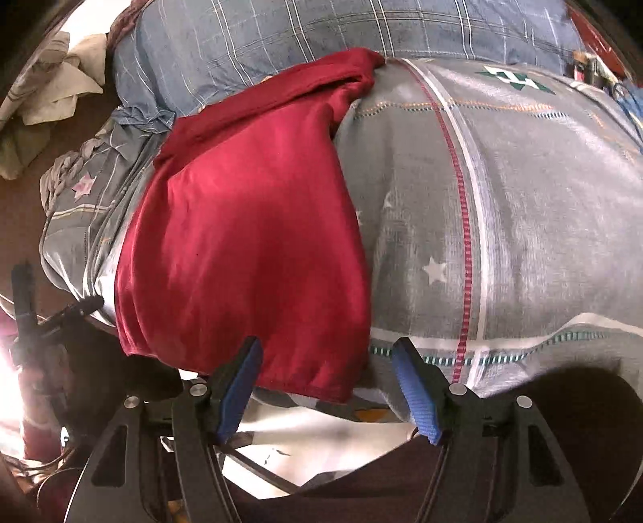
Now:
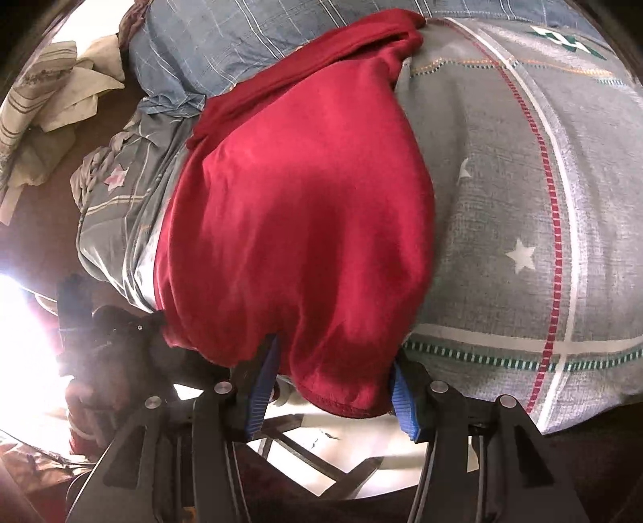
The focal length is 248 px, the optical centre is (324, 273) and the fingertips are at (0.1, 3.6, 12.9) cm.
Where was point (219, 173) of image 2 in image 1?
[182, 195]
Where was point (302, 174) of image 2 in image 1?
[251, 204]
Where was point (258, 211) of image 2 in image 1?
[215, 234]
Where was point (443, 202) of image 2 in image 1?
[369, 228]
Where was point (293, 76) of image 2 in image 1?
[257, 108]
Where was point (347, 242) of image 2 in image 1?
[292, 264]
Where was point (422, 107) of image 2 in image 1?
[358, 148]
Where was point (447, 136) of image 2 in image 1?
[376, 173]
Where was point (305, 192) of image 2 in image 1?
[253, 219]
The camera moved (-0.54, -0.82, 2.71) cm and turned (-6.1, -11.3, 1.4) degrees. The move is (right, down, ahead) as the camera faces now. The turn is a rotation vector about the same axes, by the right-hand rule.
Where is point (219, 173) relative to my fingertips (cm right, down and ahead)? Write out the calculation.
Match in image 1: (182, 195)
Lens distortion: too large to triangulate
Depth ≈ 20.7 cm
Right of the camera ≈ -10.0 cm
Down from the camera ≈ -9.6 cm
From the fingertips = (right, down, depth) - fingertips = (-10.0, -9.6, 20.7) - (0.1, 3.6, 12.9) = (-10.1, -13.2, 7.8) cm
Between the fingers? no
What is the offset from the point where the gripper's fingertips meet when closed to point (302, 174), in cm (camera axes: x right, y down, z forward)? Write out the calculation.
Match in image 1: (251, 204)
Lens distortion: small
Corrected for the turn = (251, 204) rotated by (6.1, 11.3, -1.4) degrees = (298, 179)
Parallax in y = 179 - 174 = 5 px, too small to triangulate
Depth ≈ 13.9 cm
Right of the camera ≈ -1.4 cm
Down from the camera ≈ -5.9 cm
From the fingertips = (right, down, depth) - fingertips = (-1.4, -5.9, 13.9) - (0.1, 3.6, 12.9) = (-1.5, -9.5, 1.0) cm
Between the fingers? no
